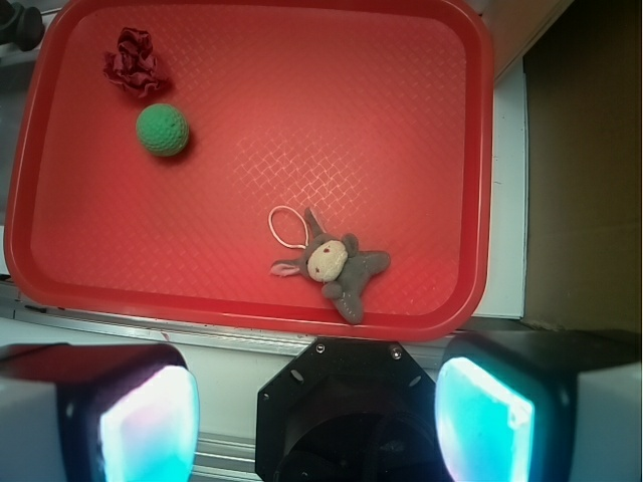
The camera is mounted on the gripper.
grey plush mouse in frame	yes
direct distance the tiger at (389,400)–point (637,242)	no tiger visible
Euclidean distance point (53,243) to the red tray at (252,69)	237 mm
point (160,192) / the green ball at (162,131) distance	56 mm
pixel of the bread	no bread in view
